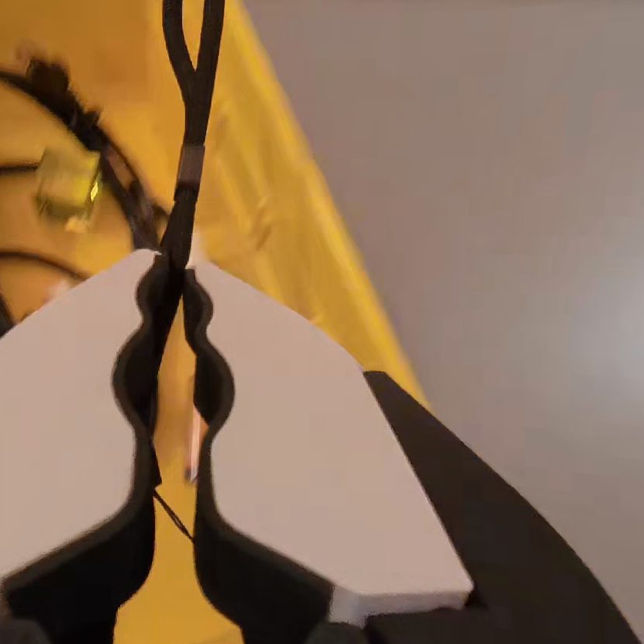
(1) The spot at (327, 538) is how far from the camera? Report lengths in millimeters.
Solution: Looks like 72 mm.
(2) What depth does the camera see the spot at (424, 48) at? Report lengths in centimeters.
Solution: The camera is 37 cm from the spot at (424, 48).
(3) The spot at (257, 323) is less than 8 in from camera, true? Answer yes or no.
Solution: Yes.
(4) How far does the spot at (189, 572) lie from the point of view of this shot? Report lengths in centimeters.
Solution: Around 24 cm.
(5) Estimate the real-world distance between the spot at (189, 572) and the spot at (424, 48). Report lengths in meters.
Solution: Just about 0.30 m.
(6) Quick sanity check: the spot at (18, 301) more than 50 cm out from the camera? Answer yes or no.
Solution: No.
